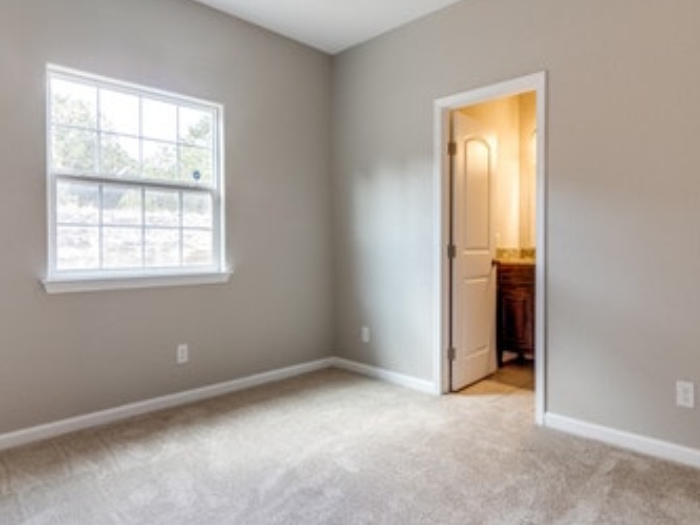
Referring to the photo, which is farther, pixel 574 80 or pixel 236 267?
pixel 236 267

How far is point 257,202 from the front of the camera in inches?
148

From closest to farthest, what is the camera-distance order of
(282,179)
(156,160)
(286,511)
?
(286,511) < (156,160) < (282,179)

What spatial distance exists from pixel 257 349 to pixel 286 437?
1118mm

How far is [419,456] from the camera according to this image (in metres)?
2.52

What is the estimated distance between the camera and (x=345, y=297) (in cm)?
421

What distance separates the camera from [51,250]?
9.32 feet

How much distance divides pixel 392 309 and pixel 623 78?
216 cm

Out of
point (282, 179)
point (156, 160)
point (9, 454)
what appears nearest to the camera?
point (9, 454)

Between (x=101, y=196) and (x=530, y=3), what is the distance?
2.80 m

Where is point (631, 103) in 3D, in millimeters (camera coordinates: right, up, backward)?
(1450, 814, -2484)

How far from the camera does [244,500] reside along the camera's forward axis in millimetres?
2132

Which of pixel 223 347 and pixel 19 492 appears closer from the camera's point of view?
pixel 19 492

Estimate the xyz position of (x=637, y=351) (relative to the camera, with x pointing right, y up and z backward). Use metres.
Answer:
(1.49, -0.46, -2.51)

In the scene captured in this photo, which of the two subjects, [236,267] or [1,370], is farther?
[236,267]

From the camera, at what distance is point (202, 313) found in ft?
11.4

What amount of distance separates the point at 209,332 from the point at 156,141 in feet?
4.35

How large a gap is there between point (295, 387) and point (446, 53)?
8.58 ft

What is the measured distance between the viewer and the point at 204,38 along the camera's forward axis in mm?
3439

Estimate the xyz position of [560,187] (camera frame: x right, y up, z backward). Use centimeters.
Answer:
(120, 42, -276)

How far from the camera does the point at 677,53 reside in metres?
2.33

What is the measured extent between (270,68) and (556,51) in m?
2.09

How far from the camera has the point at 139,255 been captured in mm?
3230
